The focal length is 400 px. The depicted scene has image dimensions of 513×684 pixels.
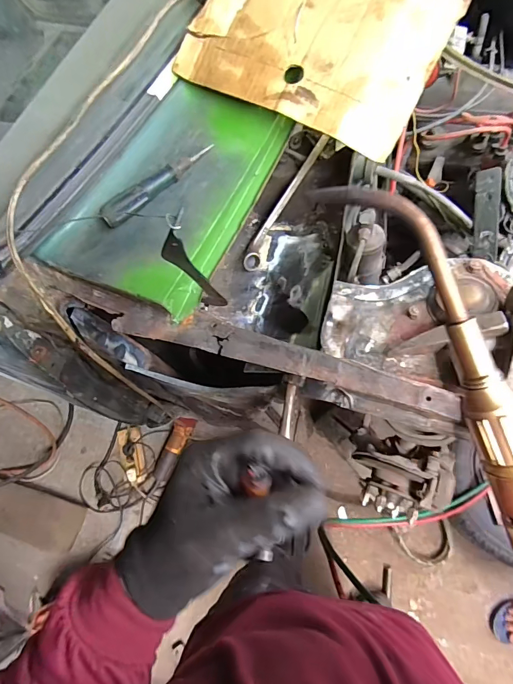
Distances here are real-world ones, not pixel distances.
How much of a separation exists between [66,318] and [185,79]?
0.336 meters

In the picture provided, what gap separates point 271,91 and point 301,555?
1291 mm

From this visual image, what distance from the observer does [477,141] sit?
0.770 metres

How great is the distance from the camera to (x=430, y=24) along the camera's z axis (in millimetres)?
451

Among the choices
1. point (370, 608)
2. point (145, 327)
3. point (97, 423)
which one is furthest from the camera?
point (97, 423)

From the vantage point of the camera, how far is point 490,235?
24.71 inches

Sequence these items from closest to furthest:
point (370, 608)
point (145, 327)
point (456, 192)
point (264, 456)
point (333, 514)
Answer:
point (264, 456)
point (145, 327)
point (370, 608)
point (456, 192)
point (333, 514)

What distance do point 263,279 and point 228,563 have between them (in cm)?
41.6

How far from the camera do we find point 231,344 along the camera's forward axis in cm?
45.9

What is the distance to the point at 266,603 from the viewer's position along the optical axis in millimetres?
441

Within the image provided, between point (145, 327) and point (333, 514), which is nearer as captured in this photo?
point (145, 327)

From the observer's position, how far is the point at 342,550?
1296 millimetres

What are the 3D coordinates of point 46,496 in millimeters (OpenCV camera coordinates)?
(-708, 519, 1341)

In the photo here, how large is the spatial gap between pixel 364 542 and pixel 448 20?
133.2 centimetres

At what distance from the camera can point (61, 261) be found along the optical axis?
1.546ft

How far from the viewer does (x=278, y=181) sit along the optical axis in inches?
24.31

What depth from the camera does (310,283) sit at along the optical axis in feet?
1.808

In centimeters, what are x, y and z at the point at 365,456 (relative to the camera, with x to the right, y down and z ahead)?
(25.5, 26.9, 93.2)

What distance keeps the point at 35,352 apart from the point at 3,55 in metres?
0.350

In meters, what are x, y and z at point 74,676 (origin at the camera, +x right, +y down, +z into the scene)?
(-0.115, 0.212, 0.253)

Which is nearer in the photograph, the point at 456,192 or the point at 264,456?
the point at 264,456

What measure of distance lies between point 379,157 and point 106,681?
1.797ft

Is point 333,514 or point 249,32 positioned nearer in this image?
point 249,32
